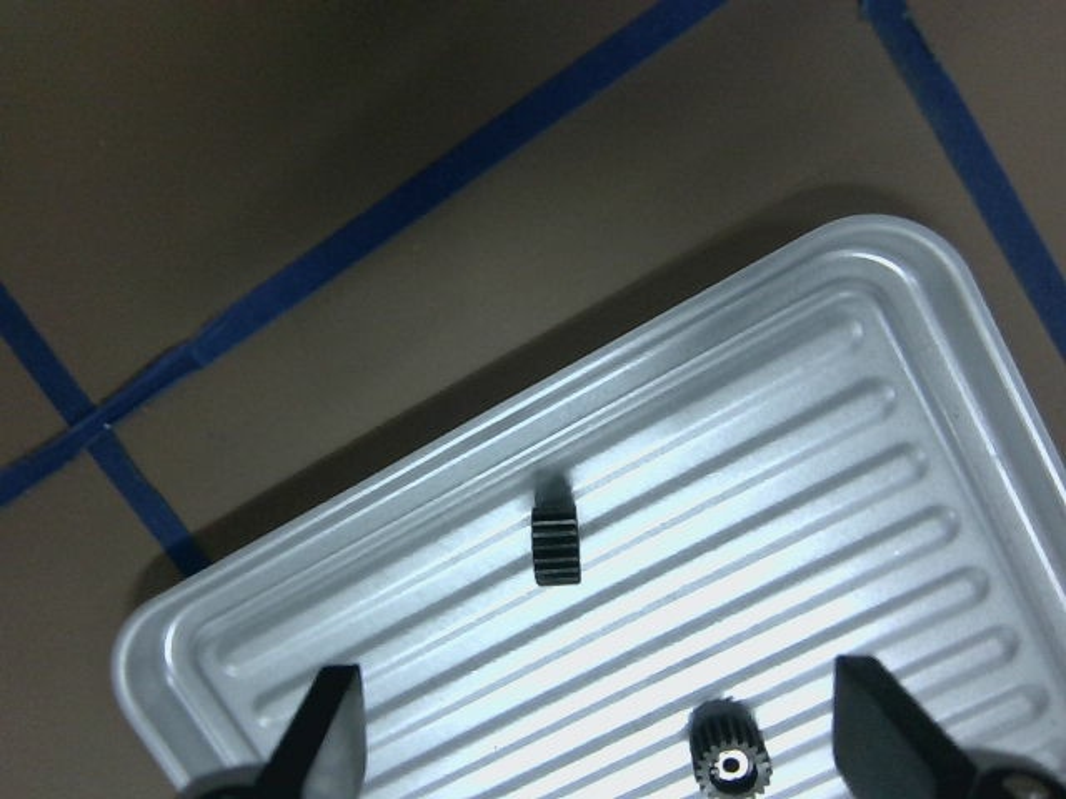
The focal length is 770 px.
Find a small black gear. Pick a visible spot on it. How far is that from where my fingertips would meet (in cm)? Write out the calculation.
Where the fingertips would meet: at (594, 683), depth ≈ 16.0 cm
Small black gear: at (730, 758), depth ≈ 21.6 cm
Forward = object depth - fingertip depth = 21.6 - 16.0 = 5.6 cm
Right of the fingertips ≈ 4.2 cm
Down from the fingertips ≈ 4.2 cm
Total distance = √(forward² + right² + down²) = √(5.6² + 4.2² + 4.2²) = 8.2 cm
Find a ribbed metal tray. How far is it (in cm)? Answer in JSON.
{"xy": [811, 466], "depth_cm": 20.8}
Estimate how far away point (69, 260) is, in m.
0.21
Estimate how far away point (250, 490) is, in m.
0.22
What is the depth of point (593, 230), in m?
0.20
